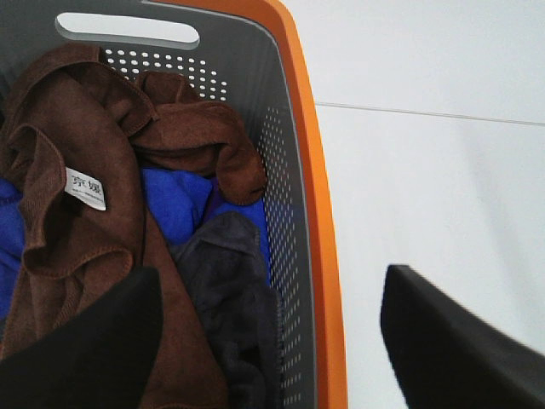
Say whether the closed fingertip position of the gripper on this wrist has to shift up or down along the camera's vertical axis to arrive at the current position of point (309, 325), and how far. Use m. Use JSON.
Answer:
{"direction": "down", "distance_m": 0.046}

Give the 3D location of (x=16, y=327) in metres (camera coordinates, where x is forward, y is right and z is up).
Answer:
(0.270, -0.162, -0.090)

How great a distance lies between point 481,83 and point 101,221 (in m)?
0.562

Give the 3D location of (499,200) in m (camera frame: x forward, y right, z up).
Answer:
(0.511, 0.275, -0.018)

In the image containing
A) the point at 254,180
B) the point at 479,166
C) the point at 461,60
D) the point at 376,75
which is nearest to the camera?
the point at 254,180

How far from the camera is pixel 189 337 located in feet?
0.897

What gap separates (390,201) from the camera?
1.593ft

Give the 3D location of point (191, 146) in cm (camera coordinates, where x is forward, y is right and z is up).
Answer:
(37.0, -7.0, 3.4)

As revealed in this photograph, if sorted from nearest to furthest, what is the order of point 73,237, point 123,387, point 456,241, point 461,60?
point 123,387
point 73,237
point 456,241
point 461,60

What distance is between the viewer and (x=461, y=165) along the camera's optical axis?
530 millimetres

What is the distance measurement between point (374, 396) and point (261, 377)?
156mm

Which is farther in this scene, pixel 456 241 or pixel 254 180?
pixel 456 241

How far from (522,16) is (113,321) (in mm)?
855

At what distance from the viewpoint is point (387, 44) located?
2.074 feet

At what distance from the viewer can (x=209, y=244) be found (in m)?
0.346

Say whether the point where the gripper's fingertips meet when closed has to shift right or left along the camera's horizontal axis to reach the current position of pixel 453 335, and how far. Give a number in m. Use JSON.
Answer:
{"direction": "right", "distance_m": 0.036}

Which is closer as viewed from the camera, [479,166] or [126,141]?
[126,141]

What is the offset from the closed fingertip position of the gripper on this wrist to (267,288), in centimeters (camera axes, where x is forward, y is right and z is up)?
(19.7, -0.2, -4.6)

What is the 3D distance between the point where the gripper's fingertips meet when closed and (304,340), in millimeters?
133

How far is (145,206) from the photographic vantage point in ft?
1.097

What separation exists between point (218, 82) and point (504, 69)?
479 mm

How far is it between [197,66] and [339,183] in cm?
20.8

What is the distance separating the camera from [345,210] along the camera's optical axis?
47.1 centimetres

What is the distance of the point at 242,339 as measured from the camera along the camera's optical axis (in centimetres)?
29.6

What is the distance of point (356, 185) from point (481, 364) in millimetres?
424

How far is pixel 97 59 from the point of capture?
35.1cm

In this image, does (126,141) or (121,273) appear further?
(126,141)
